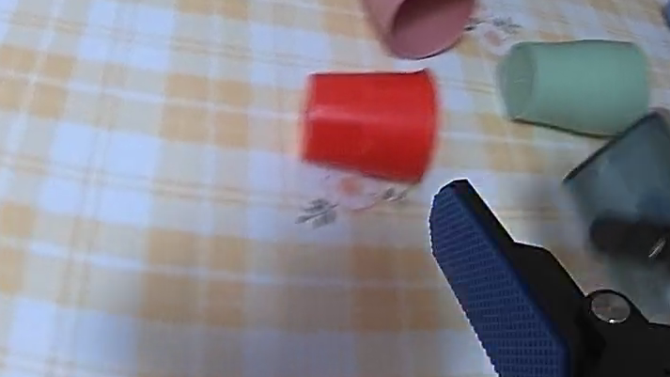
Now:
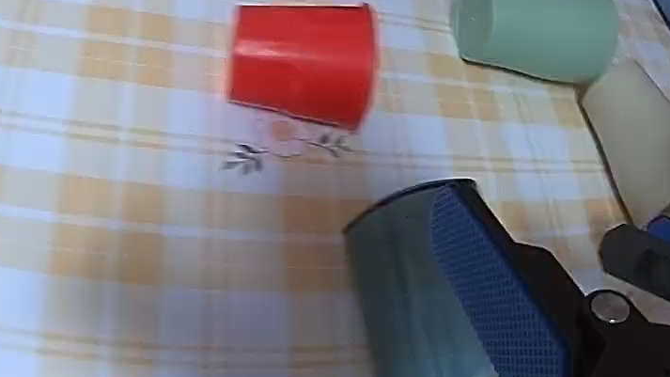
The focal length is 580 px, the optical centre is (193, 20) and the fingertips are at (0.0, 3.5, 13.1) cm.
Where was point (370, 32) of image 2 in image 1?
[430, 95]
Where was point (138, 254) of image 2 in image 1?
[223, 300]
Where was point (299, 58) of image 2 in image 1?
[366, 120]
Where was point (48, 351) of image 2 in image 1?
out of view
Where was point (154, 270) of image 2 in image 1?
[237, 314]
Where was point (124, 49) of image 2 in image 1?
[204, 113]
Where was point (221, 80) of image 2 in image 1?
[294, 141]
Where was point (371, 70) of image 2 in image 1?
[431, 131]
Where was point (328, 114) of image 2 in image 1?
[393, 170]
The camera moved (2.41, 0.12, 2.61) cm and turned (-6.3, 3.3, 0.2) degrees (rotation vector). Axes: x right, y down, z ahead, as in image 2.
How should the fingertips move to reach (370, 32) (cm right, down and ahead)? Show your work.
In image 1: (430, 95)
Lens distortion: too large to triangulate
Estimated depth ≈ 26.4 cm
Right of the camera ≈ 8.3 cm
Down from the camera ≈ 0.5 cm
Offset = (right, down, depth) - fingertips = (8.3, 0.5, 26.4) - (0.0, 3.5, 13.1) = (8.3, -3.0, 13.3) cm
If I closed now, would that point be between the fingertips? no
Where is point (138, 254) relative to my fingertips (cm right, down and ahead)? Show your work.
In image 1: (223, 300)
Lens distortion: too large to triangulate
Estimated depth ≈ 23.8 cm
Right of the camera ≈ -2.4 cm
Down from the camera ≈ 10.2 cm
Offset = (right, down, depth) - fingertips = (-2.4, 10.2, 23.8) - (0.0, 3.5, 13.1) = (-2.4, 6.7, 10.7) cm
If I closed now, would that point be between the fingertips? no
